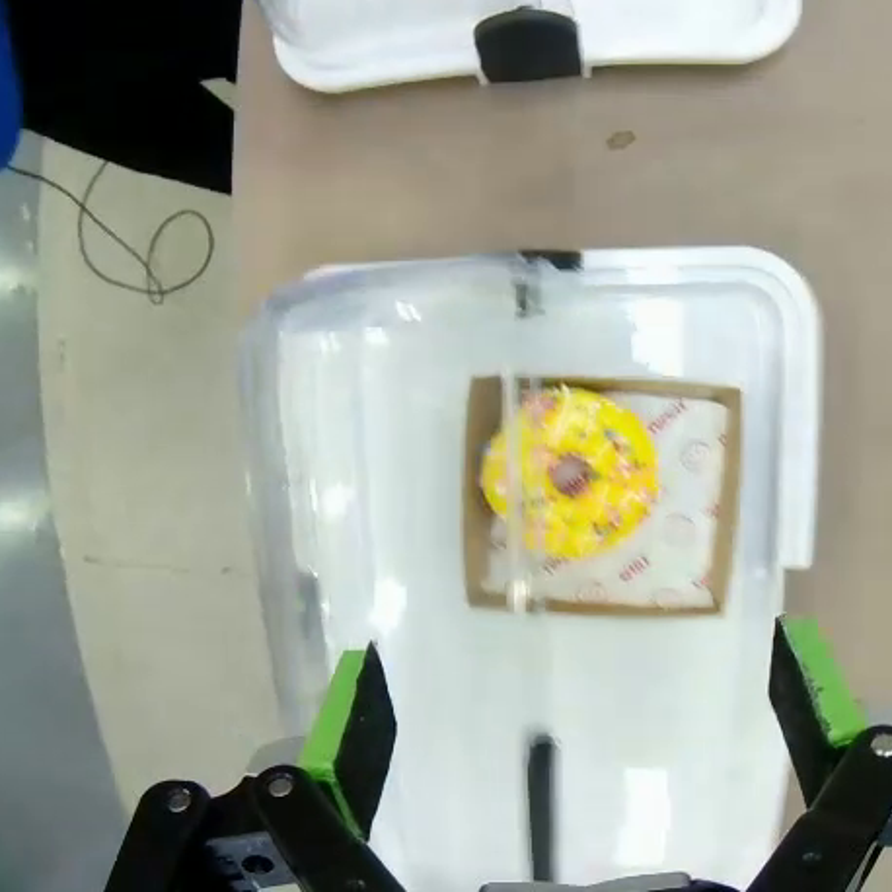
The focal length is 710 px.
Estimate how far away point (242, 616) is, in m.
1.370
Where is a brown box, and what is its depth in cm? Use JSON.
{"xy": [485, 390], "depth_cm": 37.1}
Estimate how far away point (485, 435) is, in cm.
37.4
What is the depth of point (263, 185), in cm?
39.1
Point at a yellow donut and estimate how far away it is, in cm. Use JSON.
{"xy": [585, 482], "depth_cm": 37.0}
